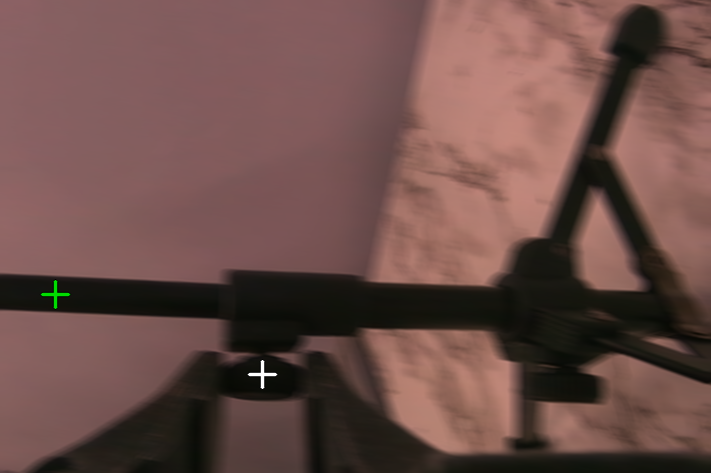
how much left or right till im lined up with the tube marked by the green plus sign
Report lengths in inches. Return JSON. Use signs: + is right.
{"right_in": -2.2}
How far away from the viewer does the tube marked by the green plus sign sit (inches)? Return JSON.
{"estimate_in": 5.5}
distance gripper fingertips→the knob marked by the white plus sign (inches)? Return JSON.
{"estimate_in": 0.5}
